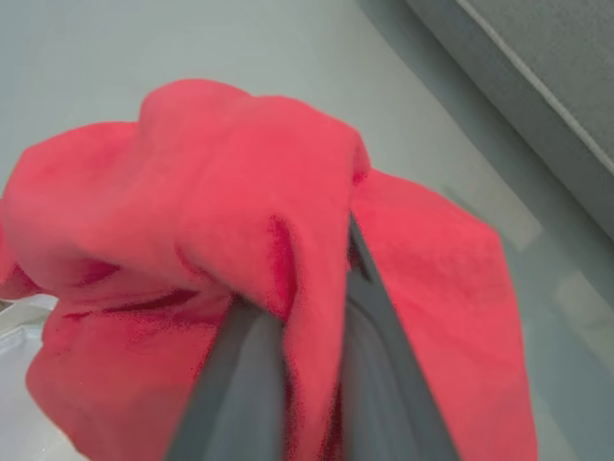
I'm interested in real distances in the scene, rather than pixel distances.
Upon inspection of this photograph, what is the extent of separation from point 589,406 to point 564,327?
0.237 ft

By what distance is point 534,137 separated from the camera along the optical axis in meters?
0.467

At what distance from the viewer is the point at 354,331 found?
7.8cm

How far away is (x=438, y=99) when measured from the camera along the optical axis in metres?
0.533

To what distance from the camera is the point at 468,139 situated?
52.5 centimetres

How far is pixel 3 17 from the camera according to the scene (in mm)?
429

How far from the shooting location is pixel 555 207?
20.67 inches

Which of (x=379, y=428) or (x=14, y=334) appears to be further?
(x=14, y=334)

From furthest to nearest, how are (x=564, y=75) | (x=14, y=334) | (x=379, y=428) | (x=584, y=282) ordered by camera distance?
(x=584, y=282) → (x=564, y=75) → (x=14, y=334) → (x=379, y=428)

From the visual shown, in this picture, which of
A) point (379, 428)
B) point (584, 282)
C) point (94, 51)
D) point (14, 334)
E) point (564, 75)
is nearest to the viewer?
point (379, 428)

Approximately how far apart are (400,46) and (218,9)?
0.212m

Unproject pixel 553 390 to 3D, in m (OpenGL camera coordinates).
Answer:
(0.226, -0.146, -0.455)

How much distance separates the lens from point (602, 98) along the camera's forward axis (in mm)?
375

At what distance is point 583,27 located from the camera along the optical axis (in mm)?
356

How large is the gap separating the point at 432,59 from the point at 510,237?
22.2cm

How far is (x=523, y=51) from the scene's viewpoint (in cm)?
40.7

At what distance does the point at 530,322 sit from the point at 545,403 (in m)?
0.071

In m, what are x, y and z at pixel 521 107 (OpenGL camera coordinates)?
(0.205, 0.117, -0.452)

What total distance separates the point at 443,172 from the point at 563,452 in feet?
0.903

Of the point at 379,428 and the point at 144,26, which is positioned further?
the point at 144,26

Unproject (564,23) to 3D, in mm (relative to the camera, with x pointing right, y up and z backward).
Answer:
(203, 163, -366)

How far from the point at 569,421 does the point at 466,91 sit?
1.149ft
